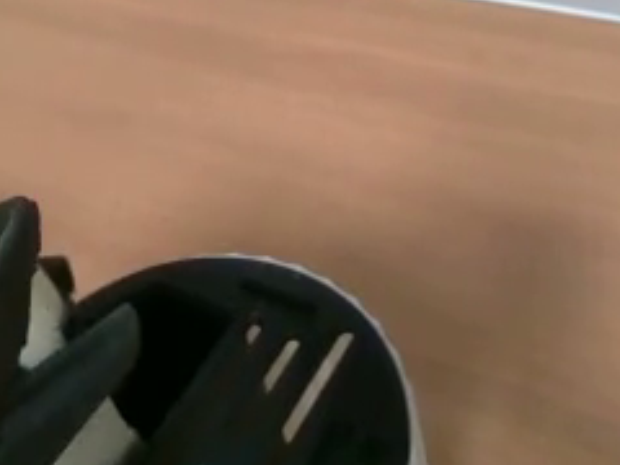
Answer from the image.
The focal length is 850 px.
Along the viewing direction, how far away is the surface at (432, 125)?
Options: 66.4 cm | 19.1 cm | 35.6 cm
66.4 cm
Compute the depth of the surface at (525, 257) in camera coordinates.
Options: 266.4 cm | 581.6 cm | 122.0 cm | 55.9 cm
55.9 cm
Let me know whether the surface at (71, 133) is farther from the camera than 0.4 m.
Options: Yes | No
Yes
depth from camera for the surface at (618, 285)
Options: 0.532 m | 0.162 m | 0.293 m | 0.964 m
0.532 m
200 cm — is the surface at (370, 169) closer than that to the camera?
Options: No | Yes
Yes
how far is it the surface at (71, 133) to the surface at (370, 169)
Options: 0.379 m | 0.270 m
0.270 m
